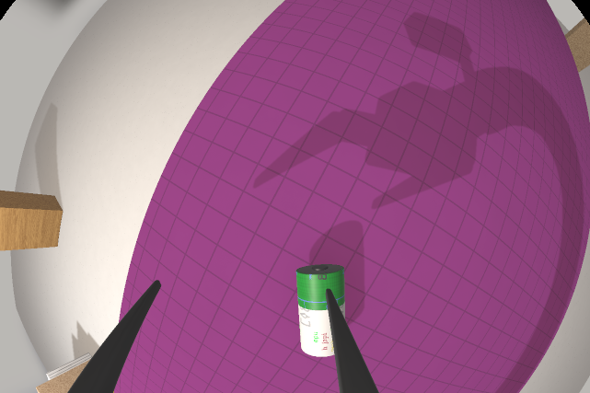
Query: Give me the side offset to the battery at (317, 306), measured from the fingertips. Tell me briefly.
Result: Estimate: 0.046 metres to the right.
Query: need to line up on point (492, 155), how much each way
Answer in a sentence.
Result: Shift 0.221 metres to the right and 0.073 metres up.
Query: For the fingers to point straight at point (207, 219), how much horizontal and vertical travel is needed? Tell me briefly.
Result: About 0.040 metres to the left and 0.003 metres up.
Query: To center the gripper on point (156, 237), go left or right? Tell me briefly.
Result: Confirmed: left.
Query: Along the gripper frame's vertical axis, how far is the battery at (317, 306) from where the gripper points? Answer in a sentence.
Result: Go 0.023 metres down.
